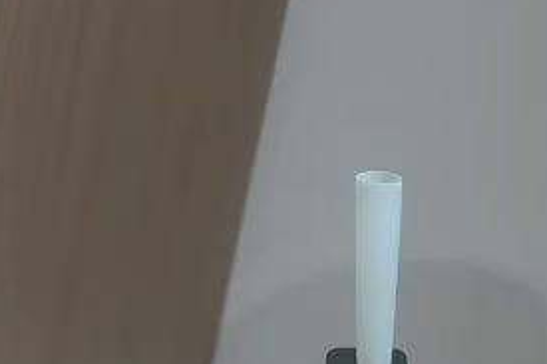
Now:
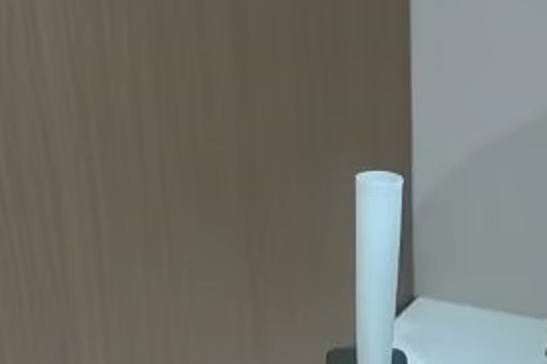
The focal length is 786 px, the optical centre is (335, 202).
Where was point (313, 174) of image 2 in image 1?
[134, 274]
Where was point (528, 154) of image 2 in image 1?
[337, 298]
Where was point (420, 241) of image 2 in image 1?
out of view
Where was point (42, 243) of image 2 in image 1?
out of view
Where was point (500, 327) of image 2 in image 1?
out of view
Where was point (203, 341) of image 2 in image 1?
out of view
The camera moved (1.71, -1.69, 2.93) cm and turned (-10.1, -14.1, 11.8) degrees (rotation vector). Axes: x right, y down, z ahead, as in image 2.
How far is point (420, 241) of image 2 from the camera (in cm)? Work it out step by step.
Match in image 1: out of view, so can't triangulate
Depth by eye ≈ 82.6 cm
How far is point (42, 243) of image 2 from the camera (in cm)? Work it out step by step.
Match in image 1: out of view, so can't triangulate
Depth by eye ≈ 39.8 cm
